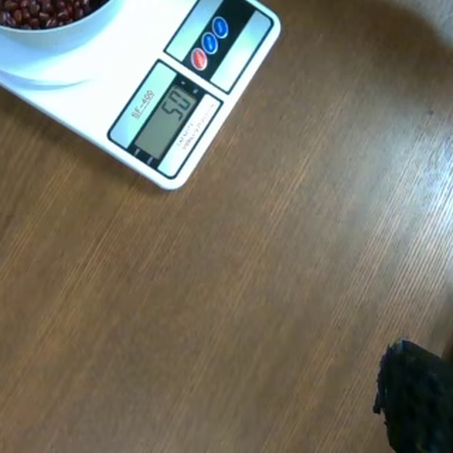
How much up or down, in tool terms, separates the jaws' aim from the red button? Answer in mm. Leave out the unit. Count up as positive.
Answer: +19
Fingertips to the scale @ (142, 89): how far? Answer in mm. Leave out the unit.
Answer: 251
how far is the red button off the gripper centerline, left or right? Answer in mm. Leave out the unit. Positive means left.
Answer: -18
